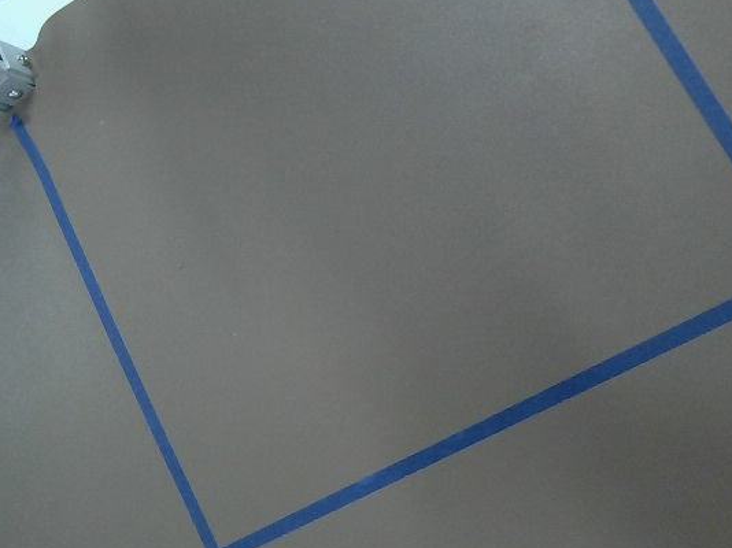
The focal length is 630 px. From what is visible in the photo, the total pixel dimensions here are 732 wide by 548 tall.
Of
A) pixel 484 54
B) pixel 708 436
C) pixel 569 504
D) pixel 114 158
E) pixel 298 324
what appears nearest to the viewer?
pixel 708 436

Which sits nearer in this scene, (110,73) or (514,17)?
(514,17)

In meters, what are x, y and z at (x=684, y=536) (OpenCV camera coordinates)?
(0.168, 0.138, 0.327)

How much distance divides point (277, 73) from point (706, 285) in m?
0.288

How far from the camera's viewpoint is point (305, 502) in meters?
0.404

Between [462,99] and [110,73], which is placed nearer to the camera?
[462,99]

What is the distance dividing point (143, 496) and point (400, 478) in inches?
7.66

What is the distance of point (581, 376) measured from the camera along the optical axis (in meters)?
0.348

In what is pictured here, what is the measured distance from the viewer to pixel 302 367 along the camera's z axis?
0.408 m

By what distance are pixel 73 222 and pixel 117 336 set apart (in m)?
0.094

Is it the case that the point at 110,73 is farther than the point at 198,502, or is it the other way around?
the point at 110,73

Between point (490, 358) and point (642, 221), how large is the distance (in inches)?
4.41

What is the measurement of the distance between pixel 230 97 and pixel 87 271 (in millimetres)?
170

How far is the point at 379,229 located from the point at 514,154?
92mm

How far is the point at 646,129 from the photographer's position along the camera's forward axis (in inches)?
13.38

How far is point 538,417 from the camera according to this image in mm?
355

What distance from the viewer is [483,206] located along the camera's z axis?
14.55 inches

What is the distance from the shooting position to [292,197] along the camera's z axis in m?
0.413

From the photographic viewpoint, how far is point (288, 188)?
41.4 cm

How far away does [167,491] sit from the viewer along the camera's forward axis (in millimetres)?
441

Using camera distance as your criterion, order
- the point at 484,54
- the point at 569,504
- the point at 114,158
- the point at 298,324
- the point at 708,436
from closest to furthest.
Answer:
the point at 708,436, the point at 569,504, the point at 484,54, the point at 298,324, the point at 114,158

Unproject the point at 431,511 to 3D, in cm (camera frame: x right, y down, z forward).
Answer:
(3.9, 14.3, 37.5)

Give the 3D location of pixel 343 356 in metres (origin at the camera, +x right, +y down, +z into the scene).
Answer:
(-0.014, 0.052, 0.398)
